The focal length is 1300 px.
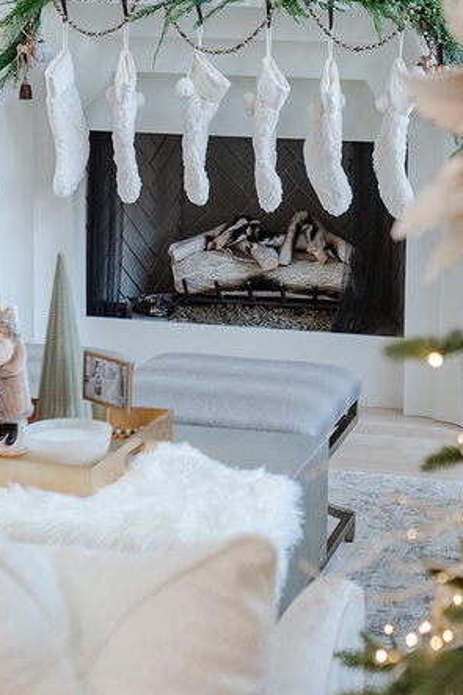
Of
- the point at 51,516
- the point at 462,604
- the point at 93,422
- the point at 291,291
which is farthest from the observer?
the point at 291,291

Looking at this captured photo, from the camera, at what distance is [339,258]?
13.7 feet

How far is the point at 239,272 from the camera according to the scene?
4271mm

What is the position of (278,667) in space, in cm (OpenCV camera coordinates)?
(5, 30, 126)

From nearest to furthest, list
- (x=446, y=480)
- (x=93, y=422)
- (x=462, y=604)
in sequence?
(x=462, y=604), (x=93, y=422), (x=446, y=480)

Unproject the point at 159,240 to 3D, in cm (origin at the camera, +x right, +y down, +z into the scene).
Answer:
(-25, -36, 445)

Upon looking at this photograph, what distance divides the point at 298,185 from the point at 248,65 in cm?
50

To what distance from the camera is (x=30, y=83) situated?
4153 millimetres

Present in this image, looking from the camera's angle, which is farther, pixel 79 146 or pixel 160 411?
pixel 79 146

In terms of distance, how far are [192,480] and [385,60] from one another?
2120 millimetres

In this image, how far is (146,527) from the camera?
6.09ft

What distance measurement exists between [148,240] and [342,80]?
0.91m

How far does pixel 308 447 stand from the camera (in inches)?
100.0

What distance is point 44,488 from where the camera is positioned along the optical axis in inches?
87.1

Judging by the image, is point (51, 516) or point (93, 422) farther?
point (93, 422)

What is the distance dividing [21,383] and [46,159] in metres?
2.04

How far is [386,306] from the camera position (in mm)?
4172

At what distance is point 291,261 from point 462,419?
2.47 ft

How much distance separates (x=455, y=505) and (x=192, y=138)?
4.49ft

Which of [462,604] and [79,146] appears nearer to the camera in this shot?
[462,604]

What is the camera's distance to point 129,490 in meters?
2.11

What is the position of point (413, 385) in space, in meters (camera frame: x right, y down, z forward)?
(0.57, 0.12, 4.10)

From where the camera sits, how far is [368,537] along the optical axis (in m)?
3.17
